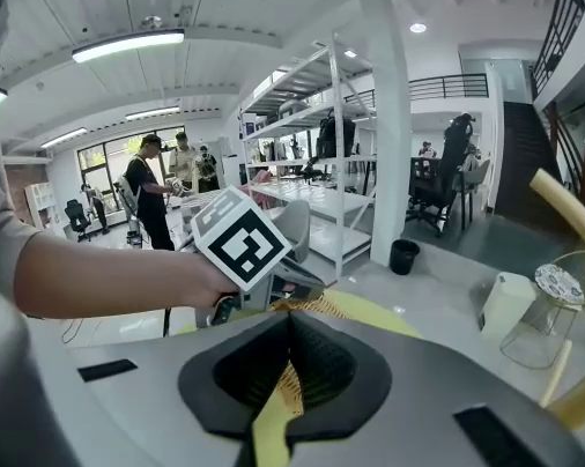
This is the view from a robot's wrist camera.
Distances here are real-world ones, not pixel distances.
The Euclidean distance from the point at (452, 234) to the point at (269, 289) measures 2.1 m.
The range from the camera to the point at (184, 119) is 3.9 m.
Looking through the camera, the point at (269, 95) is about 1.7 m away.
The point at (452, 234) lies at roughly 1.4 m from the camera.
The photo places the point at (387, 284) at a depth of 1.4 m.
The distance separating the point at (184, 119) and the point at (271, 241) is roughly 5.8 m.
